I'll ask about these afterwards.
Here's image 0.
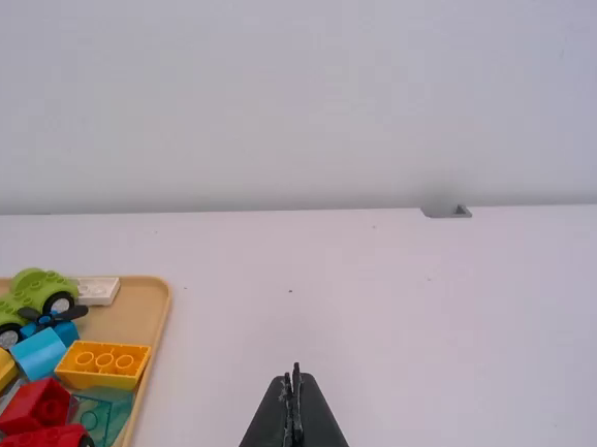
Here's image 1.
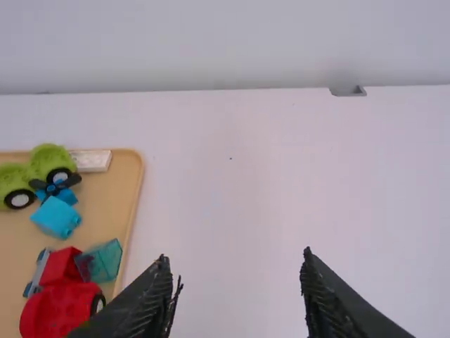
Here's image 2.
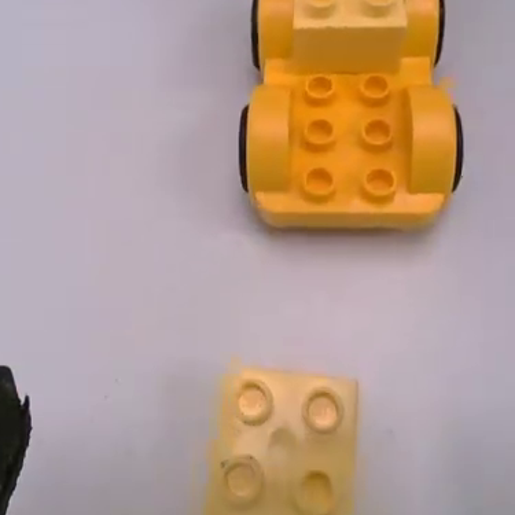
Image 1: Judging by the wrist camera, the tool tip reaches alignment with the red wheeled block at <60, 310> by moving down.
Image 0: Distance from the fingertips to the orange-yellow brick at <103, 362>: 10 inches.
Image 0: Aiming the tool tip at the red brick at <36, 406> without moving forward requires 6 inches to the left and 5 inches down.
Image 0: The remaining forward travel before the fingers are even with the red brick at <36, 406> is 5 inches.
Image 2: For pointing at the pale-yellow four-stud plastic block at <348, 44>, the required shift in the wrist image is up.
